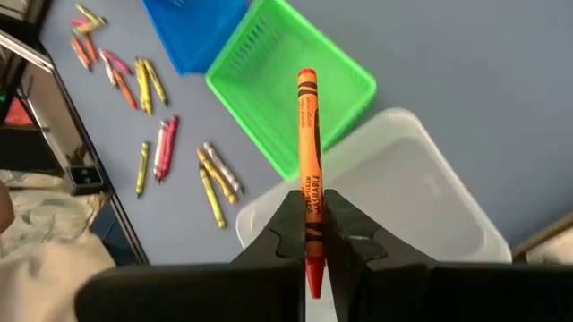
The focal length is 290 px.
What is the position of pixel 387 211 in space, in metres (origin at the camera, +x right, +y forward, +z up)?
(0.093, 0.266, -0.047)

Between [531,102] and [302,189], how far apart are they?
0.708ft

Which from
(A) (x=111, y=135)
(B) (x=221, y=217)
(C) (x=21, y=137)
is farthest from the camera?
(C) (x=21, y=137)

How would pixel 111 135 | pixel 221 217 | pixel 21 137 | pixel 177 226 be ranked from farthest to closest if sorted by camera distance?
pixel 21 137 > pixel 111 135 > pixel 177 226 > pixel 221 217

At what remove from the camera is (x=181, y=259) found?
409 millimetres

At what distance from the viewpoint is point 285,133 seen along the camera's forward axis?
32.0 centimetres

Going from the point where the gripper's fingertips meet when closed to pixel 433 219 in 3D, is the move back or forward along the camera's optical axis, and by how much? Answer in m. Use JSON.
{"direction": "forward", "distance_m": 0.136}

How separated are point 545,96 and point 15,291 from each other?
34.27 inches

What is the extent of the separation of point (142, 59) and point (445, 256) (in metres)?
0.475

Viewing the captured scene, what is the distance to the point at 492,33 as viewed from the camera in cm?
22.8

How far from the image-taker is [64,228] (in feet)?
6.140

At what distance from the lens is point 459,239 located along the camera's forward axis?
0.771 ft

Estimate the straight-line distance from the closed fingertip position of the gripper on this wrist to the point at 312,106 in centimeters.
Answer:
4.0

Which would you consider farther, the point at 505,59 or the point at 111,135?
the point at 111,135

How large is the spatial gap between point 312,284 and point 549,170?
0.724ft

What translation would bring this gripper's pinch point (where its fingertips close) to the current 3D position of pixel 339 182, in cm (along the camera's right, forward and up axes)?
(4.4, 18.2, -0.3)

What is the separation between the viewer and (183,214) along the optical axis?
409 mm

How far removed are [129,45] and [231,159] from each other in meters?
0.293

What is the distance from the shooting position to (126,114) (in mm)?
480

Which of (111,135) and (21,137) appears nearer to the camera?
(111,135)

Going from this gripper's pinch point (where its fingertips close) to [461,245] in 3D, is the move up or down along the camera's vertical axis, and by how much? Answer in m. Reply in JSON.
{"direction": "down", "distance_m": 0.051}

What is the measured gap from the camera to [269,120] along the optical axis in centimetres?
32.2

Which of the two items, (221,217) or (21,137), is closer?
(221,217)

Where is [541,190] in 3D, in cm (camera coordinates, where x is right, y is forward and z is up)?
(18.8, 21.2, -2.2)

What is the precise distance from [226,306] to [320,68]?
294 millimetres

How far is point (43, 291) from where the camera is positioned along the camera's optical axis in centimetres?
58.6

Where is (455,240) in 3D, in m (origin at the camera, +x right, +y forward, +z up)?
(0.139, 0.236, -0.065)
